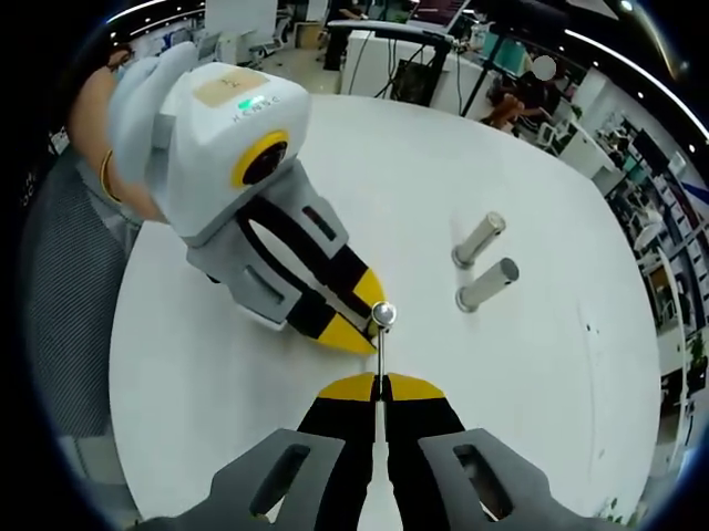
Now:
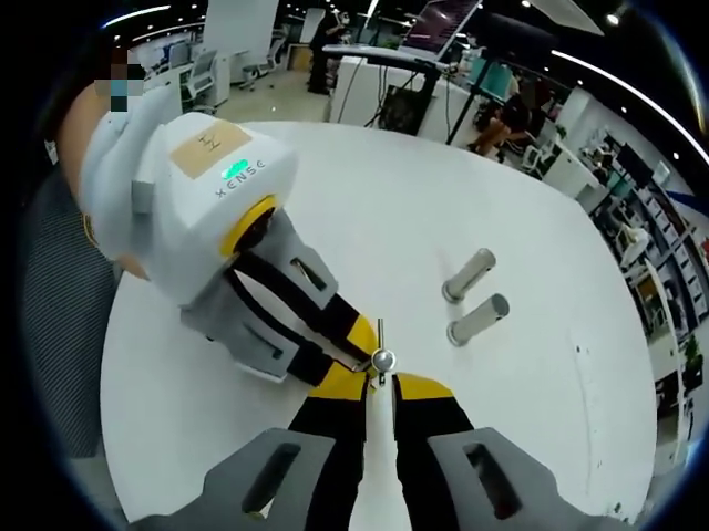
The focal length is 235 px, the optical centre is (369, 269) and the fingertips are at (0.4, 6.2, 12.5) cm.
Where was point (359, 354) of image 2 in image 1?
[364, 310]
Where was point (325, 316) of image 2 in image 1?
[332, 267]
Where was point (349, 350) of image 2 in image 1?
[355, 306]
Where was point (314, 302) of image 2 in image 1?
[322, 250]
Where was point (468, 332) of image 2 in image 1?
[476, 298]
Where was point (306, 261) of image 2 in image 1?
[318, 210]
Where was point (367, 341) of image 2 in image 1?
[373, 295]
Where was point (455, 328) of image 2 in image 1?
[464, 293]
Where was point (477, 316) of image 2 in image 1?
[486, 281]
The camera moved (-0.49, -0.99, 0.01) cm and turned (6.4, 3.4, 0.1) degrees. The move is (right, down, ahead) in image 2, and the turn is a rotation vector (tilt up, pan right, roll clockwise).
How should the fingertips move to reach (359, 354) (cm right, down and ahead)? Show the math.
In image 1: (364, 310)
Lens distortion: too large to triangulate
Depth by eye ~ 14.7 cm
Right of the camera ~ -0.7 cm
Down from the camera ~ 5.6 cm
From the fingertips = (right, down, depth) - fingertips = (-0.7, 5.6, 14.7) - (0.4, 6.2, 12.5) = (-1.1, -0.6, 2.2) cm
Is that point where the fingertips would close? no
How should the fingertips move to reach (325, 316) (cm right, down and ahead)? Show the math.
In image 1: (332, 267)
Lens distortion: too large to triangulate
Depth by eye ~ 13.8 cm
Right of the camera ~ -2.7 cm
Down from the camera ~ 2.9 cm
From the fingertips = (right, down, depth) - fingertips = (-2.7, 2.9, 13.8) - (0.4, 6.2, 12.5) = (-3.1, -3.3, 1.3) cm
Is that point where the fingertips would close? no
